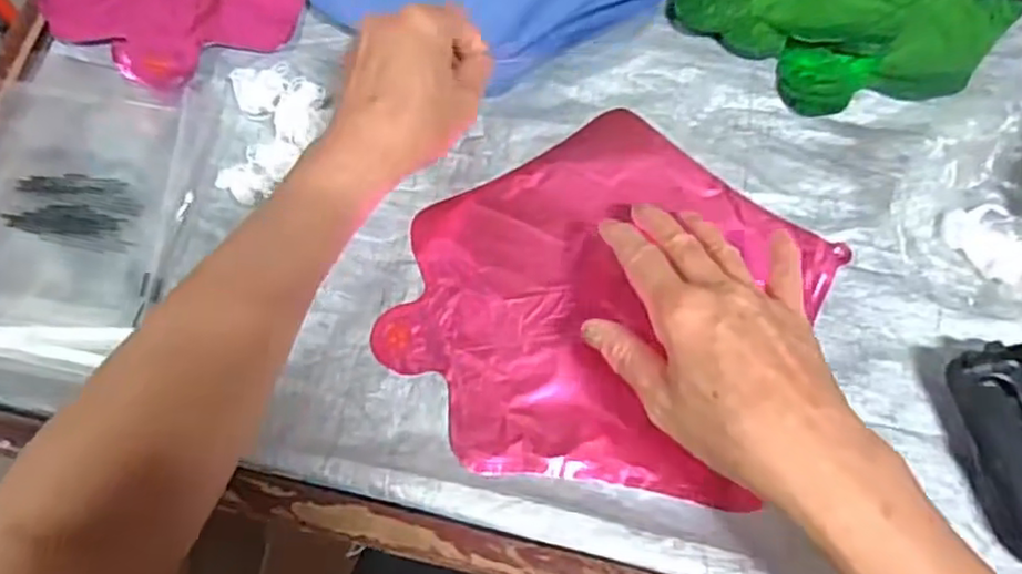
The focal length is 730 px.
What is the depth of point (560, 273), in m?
0.42
